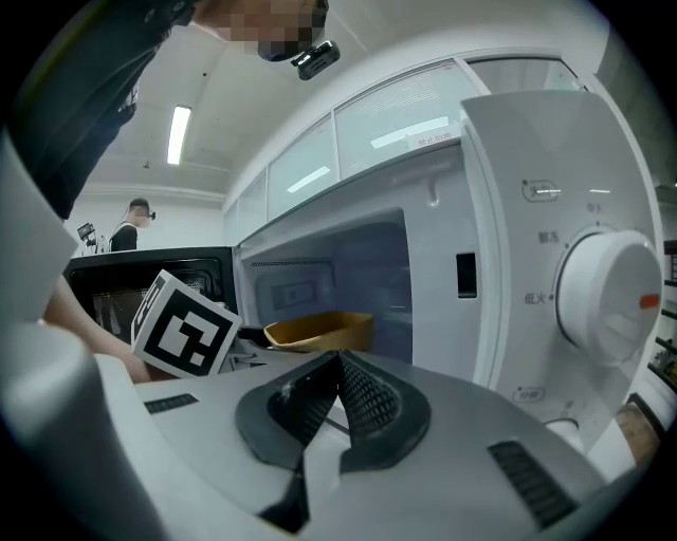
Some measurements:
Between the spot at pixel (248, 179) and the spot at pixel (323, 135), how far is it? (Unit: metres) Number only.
1.544
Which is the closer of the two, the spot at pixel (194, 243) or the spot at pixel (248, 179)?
spot at pixel (248, 179)
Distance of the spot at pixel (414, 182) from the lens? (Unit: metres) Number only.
0.079
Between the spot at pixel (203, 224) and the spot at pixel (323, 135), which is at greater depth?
spot at pixel (203, 224)
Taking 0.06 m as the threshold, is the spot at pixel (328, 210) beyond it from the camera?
Yes
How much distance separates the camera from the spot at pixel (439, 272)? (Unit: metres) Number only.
0.080
